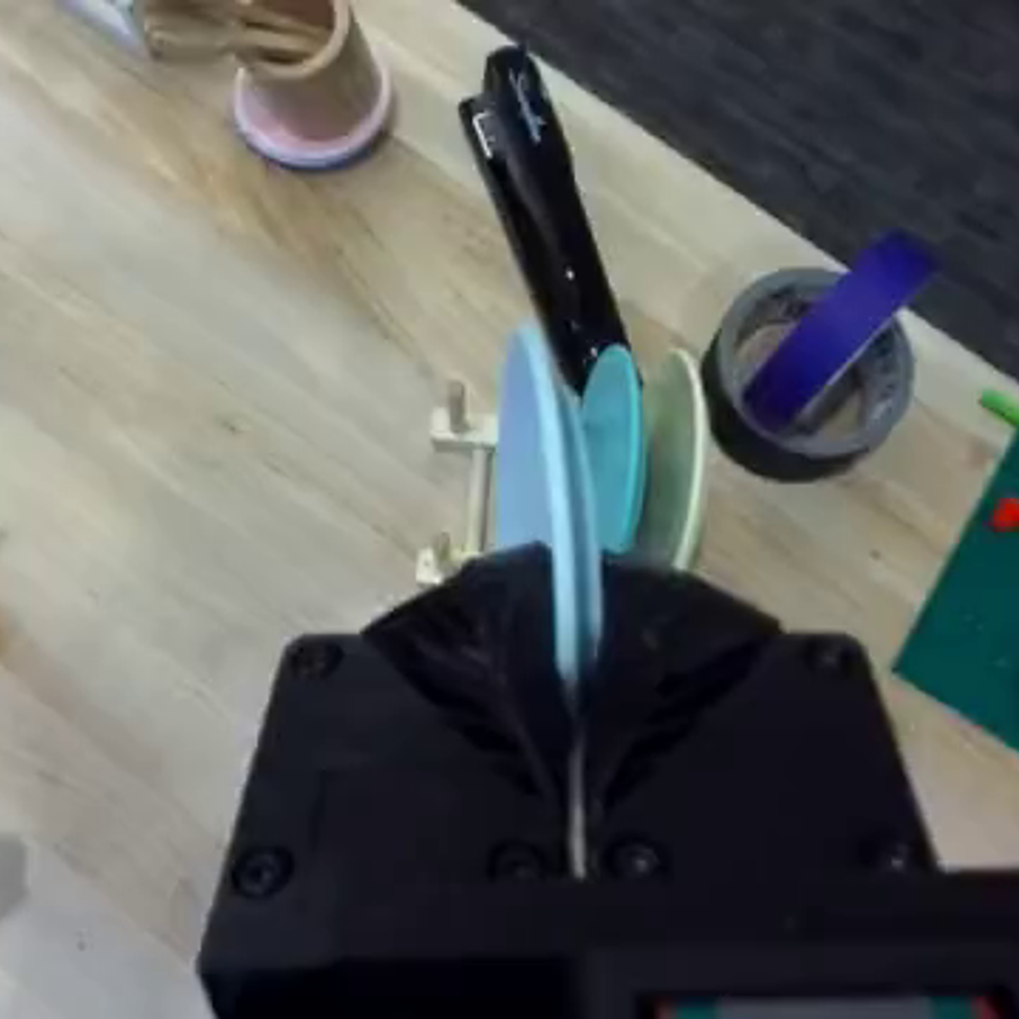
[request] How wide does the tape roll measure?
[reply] 27 millimeters.
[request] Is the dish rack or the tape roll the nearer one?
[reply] The tape roll.
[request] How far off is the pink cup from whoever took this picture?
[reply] 483 millimeters.
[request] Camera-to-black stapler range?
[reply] 481 millimeters.
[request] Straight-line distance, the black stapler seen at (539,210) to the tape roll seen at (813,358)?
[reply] 154 millimeters.
